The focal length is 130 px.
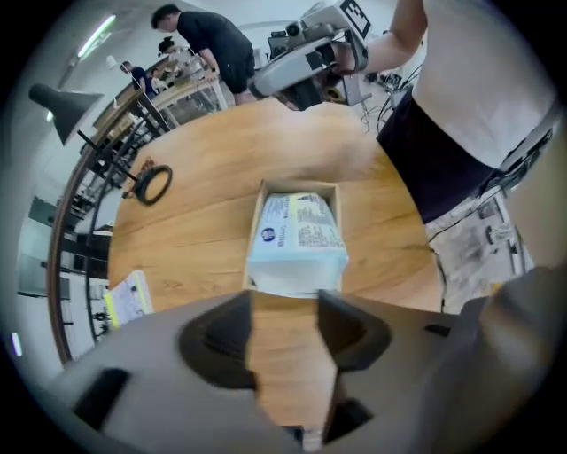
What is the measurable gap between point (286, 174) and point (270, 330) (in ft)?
1.023

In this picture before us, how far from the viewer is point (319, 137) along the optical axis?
322 millimetres

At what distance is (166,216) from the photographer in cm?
27.6

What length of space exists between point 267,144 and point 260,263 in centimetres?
33.2

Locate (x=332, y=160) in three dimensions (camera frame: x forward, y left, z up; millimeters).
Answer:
(295, -120, 164)

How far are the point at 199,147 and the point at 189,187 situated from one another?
0.513 feet

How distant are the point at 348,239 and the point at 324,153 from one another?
0.219 meters

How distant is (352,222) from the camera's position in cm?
24.5

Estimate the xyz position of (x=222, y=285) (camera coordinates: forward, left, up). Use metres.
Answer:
(0.224, 0.112, -0.108)

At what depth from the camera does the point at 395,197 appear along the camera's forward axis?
25.5cm

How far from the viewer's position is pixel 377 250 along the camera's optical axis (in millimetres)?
224

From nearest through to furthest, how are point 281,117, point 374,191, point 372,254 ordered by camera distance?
point 372,254, point 374,191, point 281,117

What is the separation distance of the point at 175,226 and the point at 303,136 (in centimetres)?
40.3

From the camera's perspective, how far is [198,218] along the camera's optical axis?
26.8 centimetres

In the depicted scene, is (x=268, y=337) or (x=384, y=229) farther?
(x=384, y=229)

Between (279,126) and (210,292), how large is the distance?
0.464m

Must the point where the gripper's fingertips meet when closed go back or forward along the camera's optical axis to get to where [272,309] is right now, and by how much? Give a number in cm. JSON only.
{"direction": "forward", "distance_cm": 9.7}

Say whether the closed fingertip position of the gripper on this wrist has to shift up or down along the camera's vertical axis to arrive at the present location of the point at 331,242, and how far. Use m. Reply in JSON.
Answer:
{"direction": "up", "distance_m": 0.041}

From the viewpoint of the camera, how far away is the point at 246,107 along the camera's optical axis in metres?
0.402

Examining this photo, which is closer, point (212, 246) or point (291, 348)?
point (291, 348)

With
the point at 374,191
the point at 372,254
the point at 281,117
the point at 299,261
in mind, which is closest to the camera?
the point at 299,261

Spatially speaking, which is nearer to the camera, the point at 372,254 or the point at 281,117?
the point at 372,254

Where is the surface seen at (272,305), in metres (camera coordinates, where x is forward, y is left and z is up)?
(0.209, 0.019, -0.135)

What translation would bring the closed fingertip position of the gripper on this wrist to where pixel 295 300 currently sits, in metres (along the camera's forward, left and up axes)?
(0.100, -0.012, -0.071)

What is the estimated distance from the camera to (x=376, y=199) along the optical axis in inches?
10.10

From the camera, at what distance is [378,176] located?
27.5 cm

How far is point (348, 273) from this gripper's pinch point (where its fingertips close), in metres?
0.155
